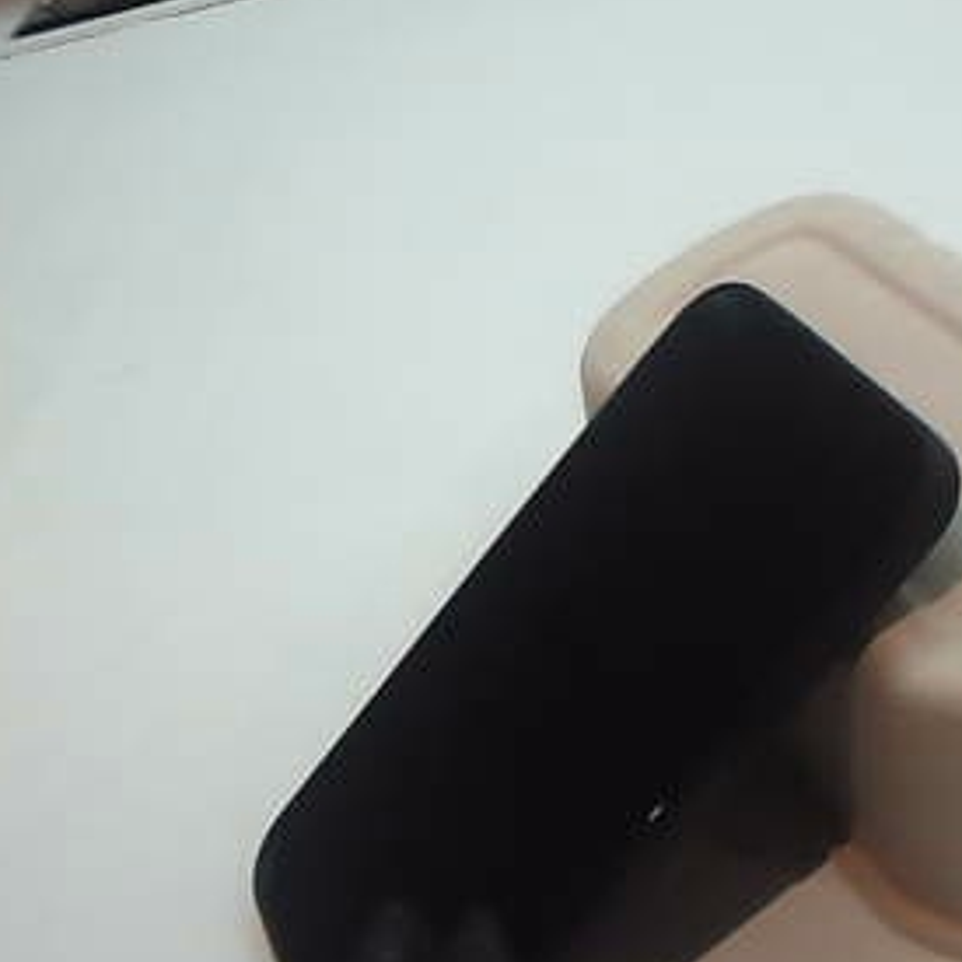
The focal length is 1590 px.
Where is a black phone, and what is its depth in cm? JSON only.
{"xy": [564, 767], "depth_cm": 28.0}
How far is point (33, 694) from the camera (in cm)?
41.6
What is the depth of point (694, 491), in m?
0.296
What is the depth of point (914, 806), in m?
0.274
